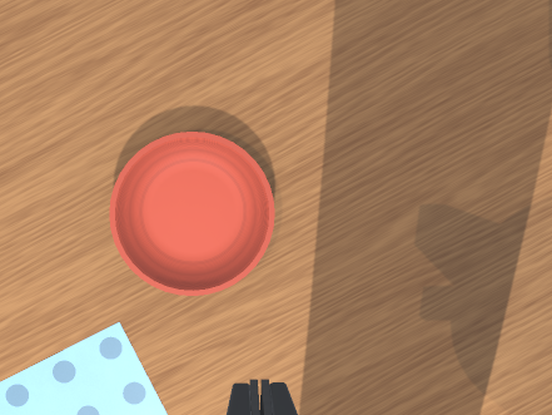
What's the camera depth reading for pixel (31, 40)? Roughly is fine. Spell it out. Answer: thirty-seven centimetres
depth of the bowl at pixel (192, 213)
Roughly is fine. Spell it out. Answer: thirty-eight centimetres
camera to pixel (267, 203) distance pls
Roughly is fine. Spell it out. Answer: thirty-seven centimetres
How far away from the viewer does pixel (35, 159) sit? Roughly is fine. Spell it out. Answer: thirty-seven centimetres
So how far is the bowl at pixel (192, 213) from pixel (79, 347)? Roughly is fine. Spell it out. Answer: ten centimetres
